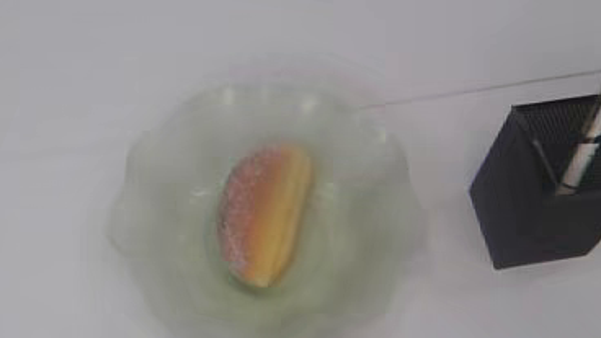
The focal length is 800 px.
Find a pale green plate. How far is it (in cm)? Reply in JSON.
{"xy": [365, 221], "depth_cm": 59.6}
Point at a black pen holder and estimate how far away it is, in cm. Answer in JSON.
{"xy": [531, 222], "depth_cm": 53.0}
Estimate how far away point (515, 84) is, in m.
0.669
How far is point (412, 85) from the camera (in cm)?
67.1
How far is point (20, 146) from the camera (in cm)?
65.1
